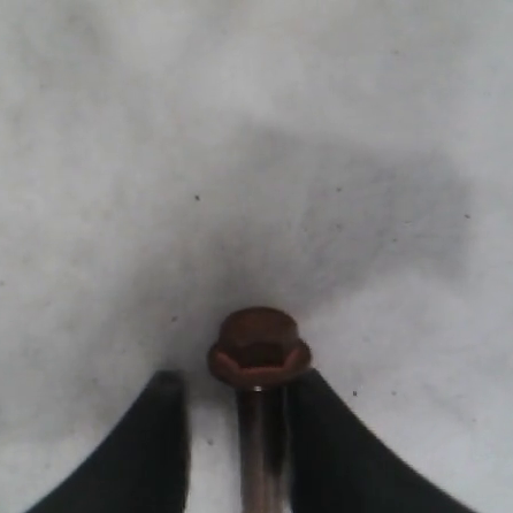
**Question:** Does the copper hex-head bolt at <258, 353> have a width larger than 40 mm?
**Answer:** no

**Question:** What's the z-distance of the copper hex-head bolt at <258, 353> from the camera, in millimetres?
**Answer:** It's roughly 111 mm from the lens.

